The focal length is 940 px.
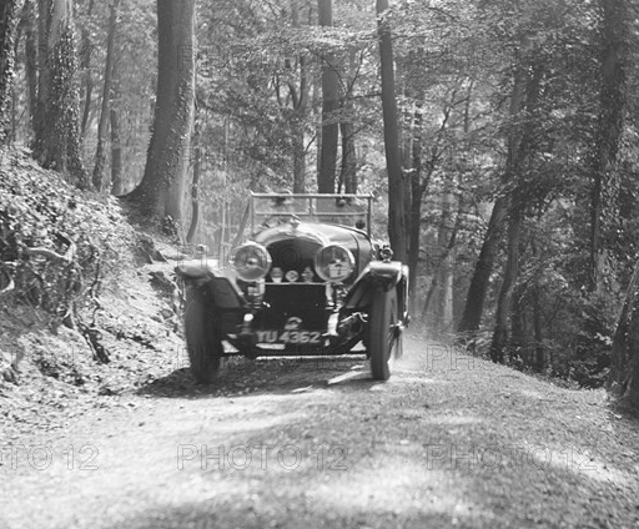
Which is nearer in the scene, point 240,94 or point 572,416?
point 572,416

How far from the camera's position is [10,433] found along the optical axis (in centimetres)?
793

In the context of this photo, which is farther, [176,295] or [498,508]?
[176,295]

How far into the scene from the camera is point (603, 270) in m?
18.5

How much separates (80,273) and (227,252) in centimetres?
257

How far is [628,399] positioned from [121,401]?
4.98m

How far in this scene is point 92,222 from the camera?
48.5 feet

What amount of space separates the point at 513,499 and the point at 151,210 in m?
14.3

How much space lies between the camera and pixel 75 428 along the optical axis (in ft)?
26.1

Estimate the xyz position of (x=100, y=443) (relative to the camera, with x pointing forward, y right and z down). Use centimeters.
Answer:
(710, -166, 136)

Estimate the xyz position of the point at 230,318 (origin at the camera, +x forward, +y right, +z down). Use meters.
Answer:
(9.79, -0.93, 0.57)

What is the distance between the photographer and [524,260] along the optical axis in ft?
90.7

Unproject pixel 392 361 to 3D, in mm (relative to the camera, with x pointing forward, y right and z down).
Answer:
(11812, 915, 1213)

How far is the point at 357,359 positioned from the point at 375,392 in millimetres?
2531

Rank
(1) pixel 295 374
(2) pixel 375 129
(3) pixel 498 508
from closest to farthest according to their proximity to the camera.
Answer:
(3) pixel 498 508 < (1) pixel 295 374 < (2) pixel 375 129

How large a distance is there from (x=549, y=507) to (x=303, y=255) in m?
5.15

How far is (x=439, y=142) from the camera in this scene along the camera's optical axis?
29.4 meters

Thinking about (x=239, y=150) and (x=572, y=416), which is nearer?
(x=572, y=416)

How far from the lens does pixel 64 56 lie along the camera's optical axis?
54.0 ft

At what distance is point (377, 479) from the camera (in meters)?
5.40

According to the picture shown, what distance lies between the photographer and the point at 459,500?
5.20m

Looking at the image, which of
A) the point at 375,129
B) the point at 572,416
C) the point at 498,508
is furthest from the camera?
the point at 375,129

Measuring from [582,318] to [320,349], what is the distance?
9.47 metres
